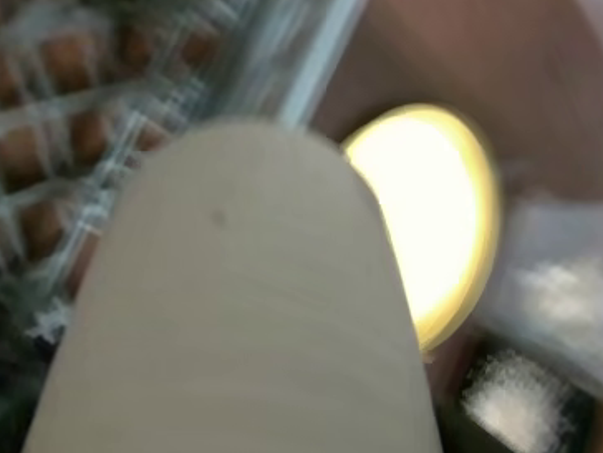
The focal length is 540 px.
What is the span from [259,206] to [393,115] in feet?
1.110

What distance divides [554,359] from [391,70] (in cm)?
38.5

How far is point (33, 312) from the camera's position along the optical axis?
0.263 meters

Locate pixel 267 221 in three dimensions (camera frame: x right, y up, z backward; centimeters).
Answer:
(-0.5, 0.1, -8.1)

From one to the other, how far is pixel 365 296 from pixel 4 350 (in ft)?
0.795

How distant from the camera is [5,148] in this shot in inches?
9.83

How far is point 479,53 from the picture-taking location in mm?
481

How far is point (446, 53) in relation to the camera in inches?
17.93

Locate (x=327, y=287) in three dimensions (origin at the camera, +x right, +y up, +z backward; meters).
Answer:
(0.003, -0.009, -0.078)

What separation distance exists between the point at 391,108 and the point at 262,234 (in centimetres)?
36.1

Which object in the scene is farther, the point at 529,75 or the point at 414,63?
the point at 529,75

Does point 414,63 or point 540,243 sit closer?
point 414,63

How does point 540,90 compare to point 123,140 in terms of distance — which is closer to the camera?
point 123,140

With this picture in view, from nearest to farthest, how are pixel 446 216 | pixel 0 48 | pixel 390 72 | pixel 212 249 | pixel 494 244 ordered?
1. pixel 212 249
2. pixel 0 48
3. pixel 390 72
4. pixel 446 216
5. pixel 494 244

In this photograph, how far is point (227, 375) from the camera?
0.211 feet

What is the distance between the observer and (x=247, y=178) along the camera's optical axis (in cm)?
8.7

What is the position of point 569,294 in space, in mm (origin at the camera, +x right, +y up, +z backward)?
(269, -70, -588)

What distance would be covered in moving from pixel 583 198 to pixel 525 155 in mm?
123

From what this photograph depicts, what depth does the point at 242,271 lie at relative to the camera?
2.93 inches

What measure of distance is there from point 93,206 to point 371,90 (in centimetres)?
22.4

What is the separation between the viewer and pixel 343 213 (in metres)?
0.091

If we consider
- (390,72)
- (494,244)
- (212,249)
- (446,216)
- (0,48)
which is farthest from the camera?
(494,244)

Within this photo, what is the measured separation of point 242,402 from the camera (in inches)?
2.46
